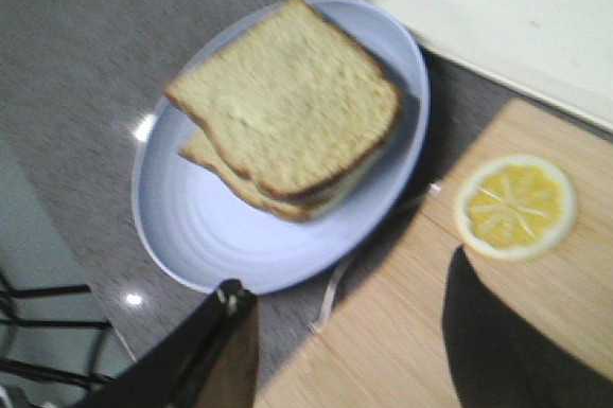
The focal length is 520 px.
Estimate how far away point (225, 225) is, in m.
0.36
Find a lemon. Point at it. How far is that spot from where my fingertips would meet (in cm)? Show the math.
Where the fingertips would meet: pixel (349, 313), depth ≈ 11.7 cm
Lemon: pixel (514, 206), depth ≈ 26.6 cm
Forward = object depth − fingertip depth = 26.6 − 11.7 = 14.9 cm
Right of the fingertips ≈ 8.8 cm
Down from the fingertips ≈ -1.3 cm
Straight-line distance = √(forward² + right² + down²) = √(14.9² + 8.8² + (-1.3)²) = 17.4 cm
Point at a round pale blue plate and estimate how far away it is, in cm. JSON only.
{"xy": [206, 237], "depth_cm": 36.1}
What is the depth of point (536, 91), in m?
0.29
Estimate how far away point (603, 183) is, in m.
0.26
